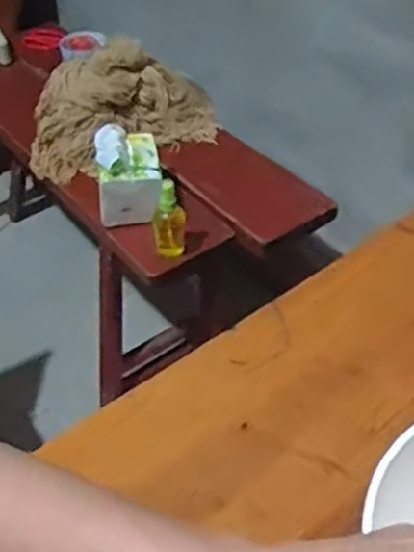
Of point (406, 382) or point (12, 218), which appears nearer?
point (406, 382)

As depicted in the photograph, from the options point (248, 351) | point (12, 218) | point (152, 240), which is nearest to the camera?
point (248, 351)

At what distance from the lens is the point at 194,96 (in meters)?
1.213

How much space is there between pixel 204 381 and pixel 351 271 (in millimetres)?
201

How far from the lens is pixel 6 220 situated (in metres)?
1.797

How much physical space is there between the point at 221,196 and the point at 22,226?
909mm

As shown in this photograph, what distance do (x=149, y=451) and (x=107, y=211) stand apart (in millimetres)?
539

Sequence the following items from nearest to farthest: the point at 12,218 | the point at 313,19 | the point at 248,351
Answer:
the point at 248,351 → the point at 313,19 → the point at 12,218

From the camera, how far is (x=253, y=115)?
1.295 meters

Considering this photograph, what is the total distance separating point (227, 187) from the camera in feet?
3.589

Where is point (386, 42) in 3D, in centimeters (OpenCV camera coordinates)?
(28.5, -37.0, 104.0)

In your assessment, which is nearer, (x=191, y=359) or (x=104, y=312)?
(x=191, y=359)

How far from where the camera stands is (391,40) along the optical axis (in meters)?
1.034

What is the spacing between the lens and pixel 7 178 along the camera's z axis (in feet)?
5.928

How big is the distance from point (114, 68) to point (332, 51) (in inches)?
14.84

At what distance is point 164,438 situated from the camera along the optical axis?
0.527 m

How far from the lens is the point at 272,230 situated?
1076mm

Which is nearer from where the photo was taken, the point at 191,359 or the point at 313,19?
the point at 191,359

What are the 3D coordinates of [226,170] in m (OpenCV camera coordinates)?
(0.033, -0.178, 1.110)

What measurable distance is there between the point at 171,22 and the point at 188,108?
0.506m

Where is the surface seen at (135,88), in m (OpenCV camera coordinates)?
(-0.127, -0.332, 1.155)

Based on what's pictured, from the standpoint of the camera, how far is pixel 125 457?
52.0 centimetres

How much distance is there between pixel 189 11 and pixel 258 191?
2.207ft
